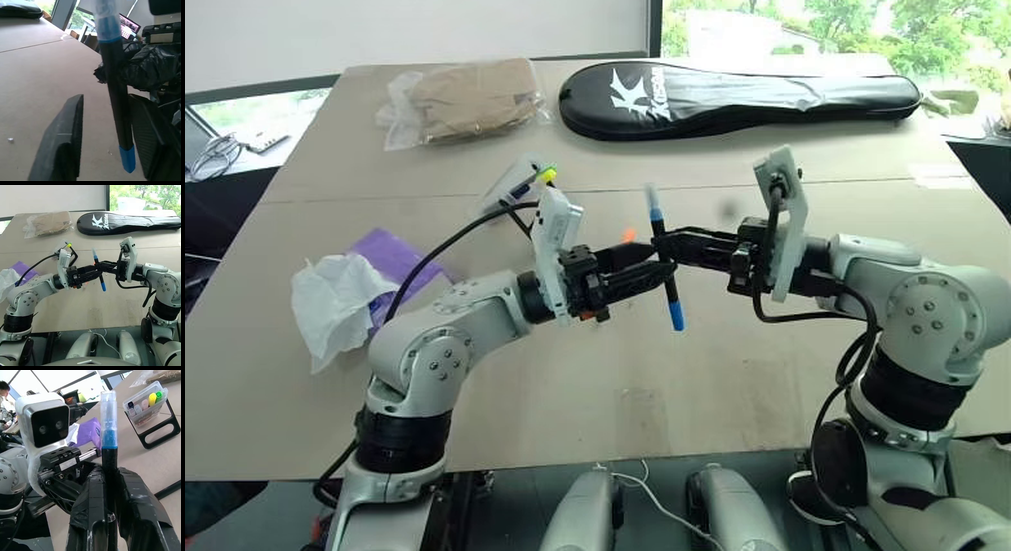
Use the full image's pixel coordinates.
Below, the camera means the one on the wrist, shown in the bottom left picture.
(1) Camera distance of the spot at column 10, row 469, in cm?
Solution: Depth: 22.3cm.
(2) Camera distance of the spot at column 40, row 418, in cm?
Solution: Depth: 13.8cm.
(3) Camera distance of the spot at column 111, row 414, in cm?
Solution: Depth: 9.0cm.
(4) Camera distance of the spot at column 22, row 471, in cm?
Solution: Depth: 22.7cm.
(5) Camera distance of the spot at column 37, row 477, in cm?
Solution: Depth: 16.9cm.
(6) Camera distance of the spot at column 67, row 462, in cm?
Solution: Depth: 15.3cm.
